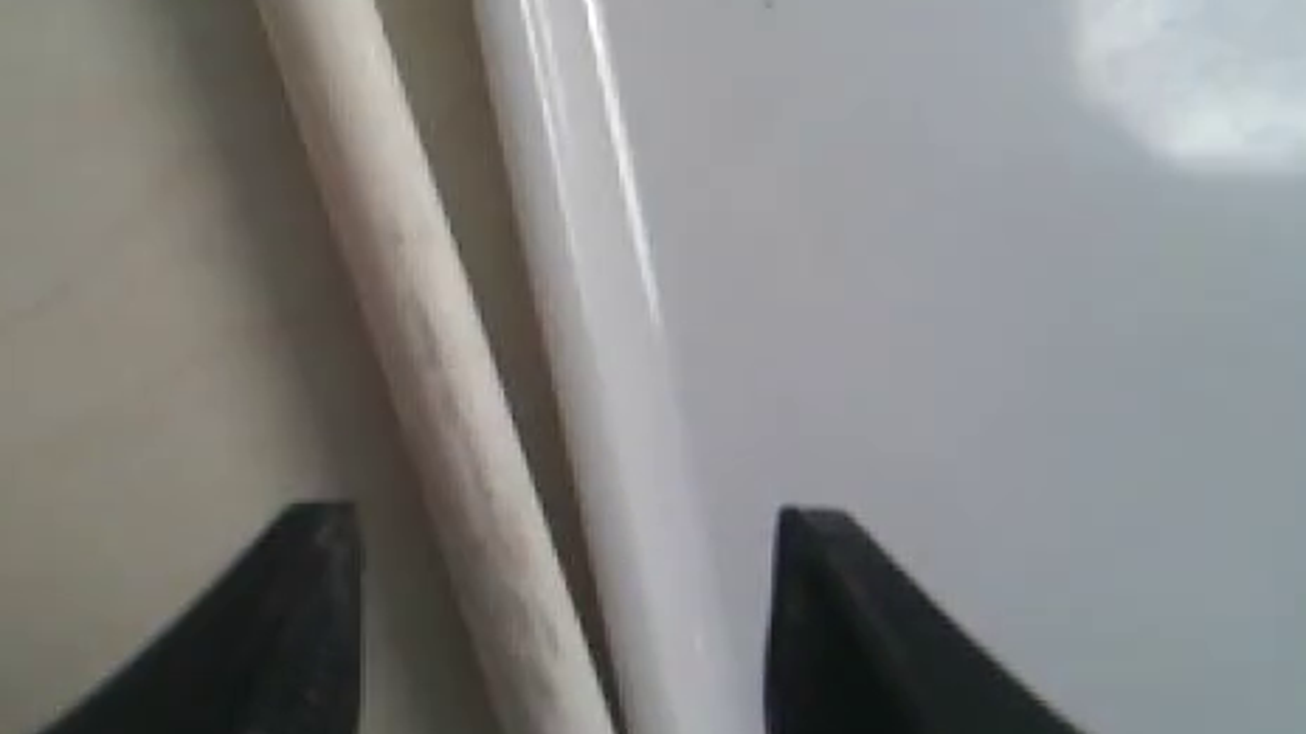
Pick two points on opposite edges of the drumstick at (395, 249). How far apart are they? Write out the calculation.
Real size: about 1.3 cm
Opposite edges: (347, 266), (448, 232)
Size in the image = sqrt((448 - 347)^2 + (266 - 232)^2) = 107 px
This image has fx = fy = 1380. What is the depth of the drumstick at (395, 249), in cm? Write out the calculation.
Distance from the camera = focal length * real size / size in the image = 1380 * 1.3 / 107 = 16.8 cm
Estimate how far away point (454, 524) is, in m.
0.178
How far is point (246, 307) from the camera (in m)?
0.175
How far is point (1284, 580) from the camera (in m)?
0.226
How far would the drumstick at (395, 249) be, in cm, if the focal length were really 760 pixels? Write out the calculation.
Distance from the camera = focal length * real size / size in the image = 760 * 1.3 / 107 = 9.2 cm
